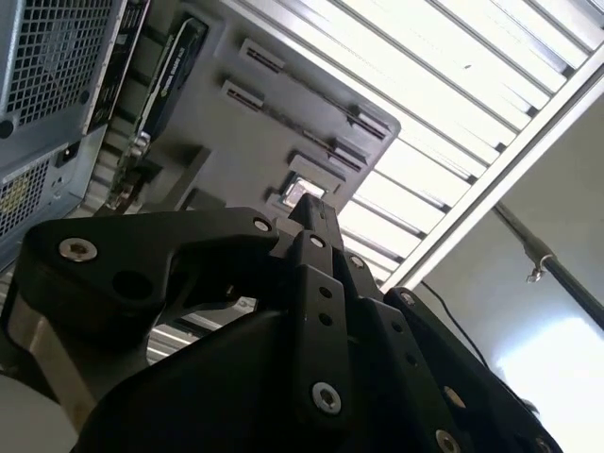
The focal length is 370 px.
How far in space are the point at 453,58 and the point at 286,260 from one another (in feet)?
0.969

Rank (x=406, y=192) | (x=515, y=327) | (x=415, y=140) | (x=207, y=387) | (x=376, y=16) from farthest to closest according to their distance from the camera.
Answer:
(x=515, y=327) → (x=406, y=192) → (x=415, y=140) → (x=376, y=16) → (x=207, y=387)

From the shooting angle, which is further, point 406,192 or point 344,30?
point 406,192

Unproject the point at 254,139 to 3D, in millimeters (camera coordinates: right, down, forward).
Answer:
(-44, -81, 349)

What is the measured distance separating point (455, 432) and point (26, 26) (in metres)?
0.232

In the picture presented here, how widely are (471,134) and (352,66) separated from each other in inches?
5.21

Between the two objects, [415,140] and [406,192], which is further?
[406,192]

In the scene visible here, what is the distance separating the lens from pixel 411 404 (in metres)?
0.068

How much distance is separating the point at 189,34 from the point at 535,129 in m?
0.316

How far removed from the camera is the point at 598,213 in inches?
30.79

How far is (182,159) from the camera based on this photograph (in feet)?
1.188

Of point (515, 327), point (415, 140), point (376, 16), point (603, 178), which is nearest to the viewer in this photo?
point (376, 16)

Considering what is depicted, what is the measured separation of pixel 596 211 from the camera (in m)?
0.780

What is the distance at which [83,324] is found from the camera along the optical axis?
0.215 feet

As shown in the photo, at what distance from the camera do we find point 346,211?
15.75 inches

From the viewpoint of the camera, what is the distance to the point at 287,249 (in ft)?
0.376

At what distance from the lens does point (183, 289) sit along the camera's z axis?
9.3 cm

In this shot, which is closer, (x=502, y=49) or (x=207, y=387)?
(x=207, y=387)

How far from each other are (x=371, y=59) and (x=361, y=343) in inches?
11.49

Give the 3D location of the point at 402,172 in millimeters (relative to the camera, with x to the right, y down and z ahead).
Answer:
(102, -54, 375)

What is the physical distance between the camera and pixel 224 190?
14.88 inches

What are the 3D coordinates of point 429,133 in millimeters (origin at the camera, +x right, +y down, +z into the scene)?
(123, -88, 355)

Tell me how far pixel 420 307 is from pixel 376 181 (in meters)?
0.278
